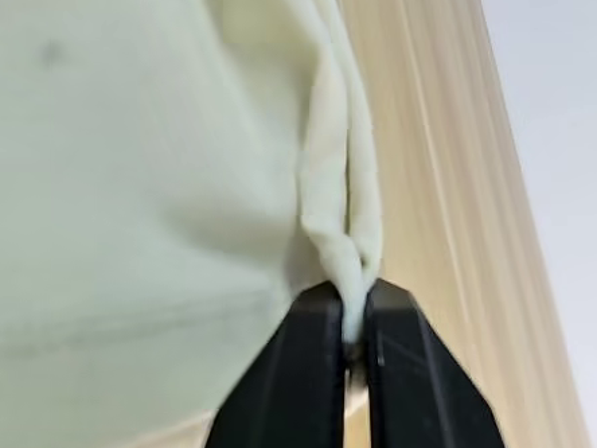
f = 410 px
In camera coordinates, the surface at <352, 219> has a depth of 9.1 centimeters.
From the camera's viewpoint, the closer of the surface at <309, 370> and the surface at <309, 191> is the surface at <309, 370>.
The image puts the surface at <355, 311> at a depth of 7.7 centimeters.
